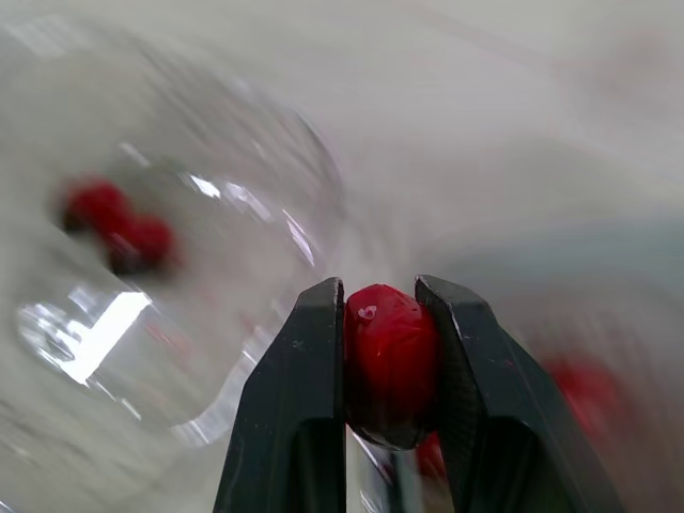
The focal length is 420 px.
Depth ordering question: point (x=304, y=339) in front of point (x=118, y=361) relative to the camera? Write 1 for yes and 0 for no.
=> 1
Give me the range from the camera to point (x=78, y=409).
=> approximately 19cm
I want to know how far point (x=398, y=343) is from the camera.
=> approximately 7cm
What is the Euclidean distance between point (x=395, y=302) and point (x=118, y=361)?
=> approximately 17cm
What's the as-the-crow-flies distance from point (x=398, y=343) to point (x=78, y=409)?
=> approximately 18cm
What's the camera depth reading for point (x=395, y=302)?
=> approximately 8cm
